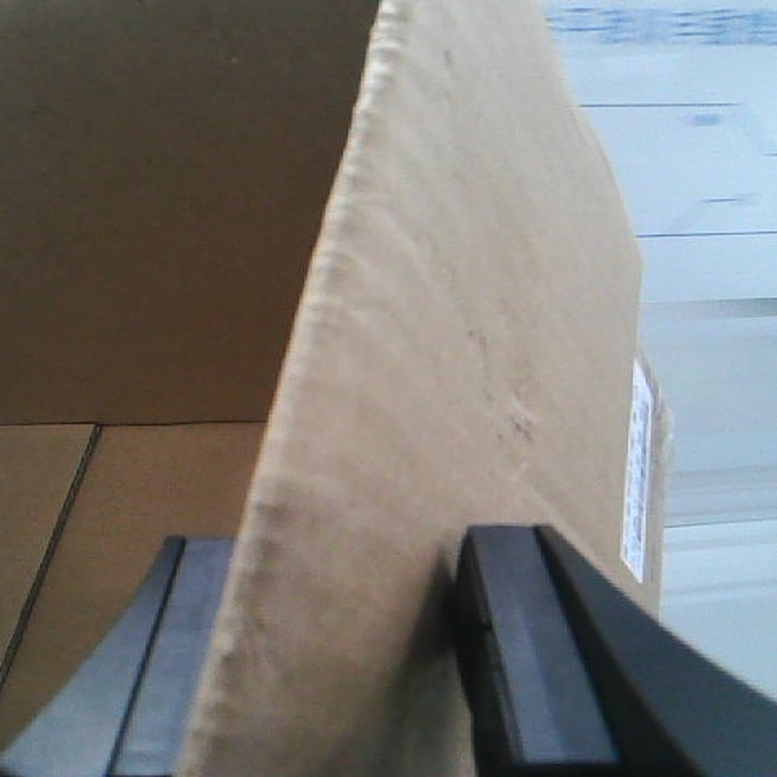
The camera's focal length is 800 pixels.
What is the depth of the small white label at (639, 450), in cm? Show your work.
True size ≈ 5.9 cm
Edge pixels: (631, 571), (644, 376)
Size in pixels = √((644 - 631)² + (571 - 376)²) = 195 px
Depth = focal length · true size / size in pixels = 800 · 5.9 / 195 = 24.2 cm
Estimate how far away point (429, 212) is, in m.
0.111
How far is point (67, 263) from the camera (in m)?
0.324
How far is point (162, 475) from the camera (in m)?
0.418
